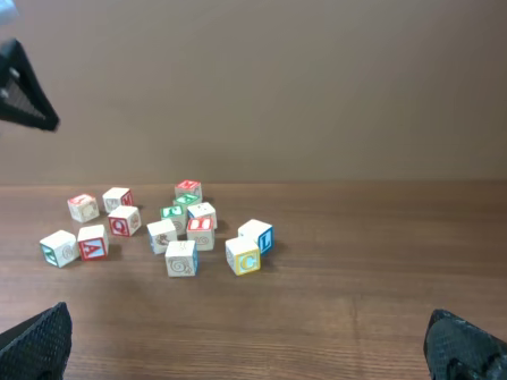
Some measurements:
Depth to the green-faced cube at (172,213), please. Report lengths in metres. 0.484
How much jaw opening does the pale red-edged cube at (124,217) require? Report lengths in metres. 0.041
